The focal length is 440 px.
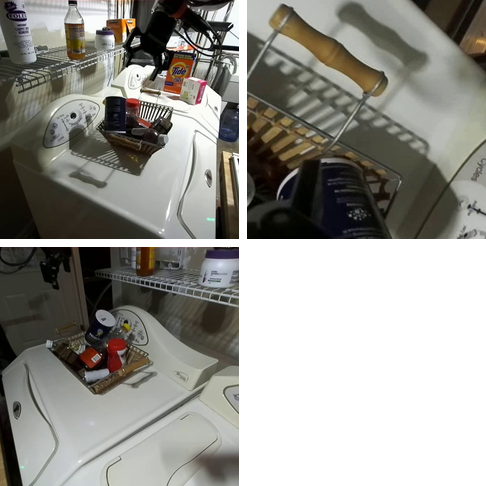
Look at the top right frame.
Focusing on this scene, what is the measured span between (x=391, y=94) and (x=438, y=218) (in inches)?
6.22

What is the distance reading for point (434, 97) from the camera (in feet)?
1.816

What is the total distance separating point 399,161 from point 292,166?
17.0cm

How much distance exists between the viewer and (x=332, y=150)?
39.4 cm

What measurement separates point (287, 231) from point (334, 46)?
24.9 centimetres

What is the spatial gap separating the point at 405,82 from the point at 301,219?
42.8 cm

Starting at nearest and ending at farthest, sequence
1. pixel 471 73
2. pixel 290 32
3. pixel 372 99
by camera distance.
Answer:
1. pixel 290 32
2. pixel 372 99
3. pixel 471 73

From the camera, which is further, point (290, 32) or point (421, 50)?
point (421, 50)

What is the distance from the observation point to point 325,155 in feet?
1.287

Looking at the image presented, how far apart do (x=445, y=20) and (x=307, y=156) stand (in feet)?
4.078

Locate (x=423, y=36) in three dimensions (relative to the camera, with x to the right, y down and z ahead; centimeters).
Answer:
(7.1, -10.3, 54.0)

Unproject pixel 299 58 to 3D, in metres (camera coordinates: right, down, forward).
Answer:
(-0.073, -0.066, 0.470)

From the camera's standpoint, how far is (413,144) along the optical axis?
544 millimetres

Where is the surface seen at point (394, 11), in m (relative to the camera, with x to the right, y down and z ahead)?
(0.034, -0.129, 0.519)

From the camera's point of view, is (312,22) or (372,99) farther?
(372,99)

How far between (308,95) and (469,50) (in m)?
1.202

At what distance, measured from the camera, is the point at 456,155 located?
0.548m

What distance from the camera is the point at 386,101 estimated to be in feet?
1.718

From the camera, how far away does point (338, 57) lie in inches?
13.64

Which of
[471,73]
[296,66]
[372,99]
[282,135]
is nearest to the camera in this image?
[282,135]

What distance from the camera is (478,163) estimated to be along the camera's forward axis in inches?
20.80

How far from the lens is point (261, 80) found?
0.452 meters

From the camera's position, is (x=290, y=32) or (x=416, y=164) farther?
(x=416, y=164)
